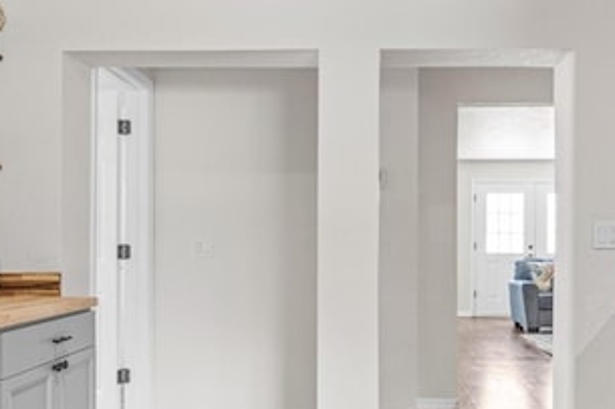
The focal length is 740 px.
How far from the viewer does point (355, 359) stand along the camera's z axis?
304 centimetres

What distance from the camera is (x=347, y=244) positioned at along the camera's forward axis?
120 inches

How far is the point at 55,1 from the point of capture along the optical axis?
10.3ft

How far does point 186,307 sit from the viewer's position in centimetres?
433

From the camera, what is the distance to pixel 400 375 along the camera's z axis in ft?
14.4

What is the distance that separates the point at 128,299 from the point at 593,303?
254 centimetres

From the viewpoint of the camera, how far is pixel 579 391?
3007 millimetres

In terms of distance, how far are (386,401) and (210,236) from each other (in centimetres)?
144

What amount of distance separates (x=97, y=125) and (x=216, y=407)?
1.78 m

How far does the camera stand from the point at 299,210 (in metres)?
4.32

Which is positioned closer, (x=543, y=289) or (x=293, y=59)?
(x=293, y=59)

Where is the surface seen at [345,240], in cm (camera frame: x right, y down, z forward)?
(16, 15, 306)

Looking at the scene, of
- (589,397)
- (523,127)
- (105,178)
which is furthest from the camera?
(523,127)

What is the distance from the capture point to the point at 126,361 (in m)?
4.26

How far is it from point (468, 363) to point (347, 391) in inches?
158

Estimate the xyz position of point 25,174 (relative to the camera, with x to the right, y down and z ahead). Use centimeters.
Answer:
(-119, -12, 311)

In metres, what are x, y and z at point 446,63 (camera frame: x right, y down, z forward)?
(0.62, -0.63, 3.33)

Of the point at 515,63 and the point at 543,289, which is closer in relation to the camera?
the point at 515,63

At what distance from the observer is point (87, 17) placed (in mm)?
3127

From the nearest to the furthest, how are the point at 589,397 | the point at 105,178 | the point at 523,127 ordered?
the point at 589,397 < the point at 105,178 < the point at 523,127

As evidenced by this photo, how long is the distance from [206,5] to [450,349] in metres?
2.88

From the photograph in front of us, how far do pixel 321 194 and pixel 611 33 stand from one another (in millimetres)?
1372

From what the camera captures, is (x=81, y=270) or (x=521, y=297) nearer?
(x=81, y=270)
